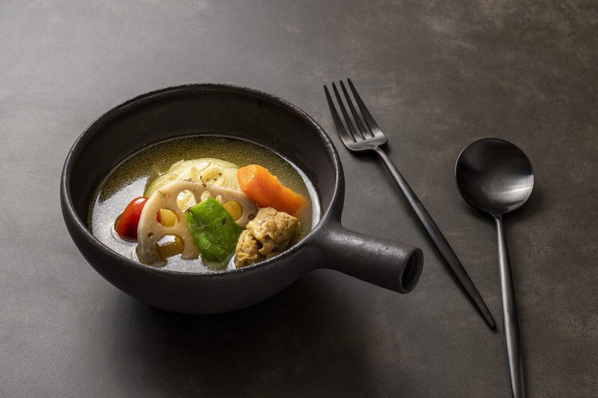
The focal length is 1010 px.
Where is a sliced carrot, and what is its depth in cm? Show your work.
Location: (268, 190)
Opposite edges: (237, 170), (299, 209)
Size in the image = √((299 − 237)² + (209 − 170)²) = 73 px
True size ≈ 3.6 cm
Distance = focal length × true size ÷ size in the image = 1010 × 3.6 ÷ 73 = 49.8 cm
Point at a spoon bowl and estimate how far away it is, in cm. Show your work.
Location: (494, 175)
Opposite edges: (459, 154), (528, 196)
Size in the image = √((528 − 459)² + (196 − 154)²) = 81 px
True size ≈ 4.5 cm
Distance = focal length × true size ÷ size in the image = 1010 × 4.5 ÷ 81 = 56.1 cm
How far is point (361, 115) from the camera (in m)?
0.610
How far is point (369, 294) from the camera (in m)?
0.511
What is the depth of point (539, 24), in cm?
69.2
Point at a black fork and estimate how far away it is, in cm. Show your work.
Location: (372, 142)
Opposite edges: (333, 84), (494, 326)
Size in the image = √((494 − 333)² + (326 − 84)²) = 291 px
True size ≈ 16.4 cm
Distance = focal length × true size ÷ size in the image = 1010 × 16.4 ÷ 291 = 56.9 cm
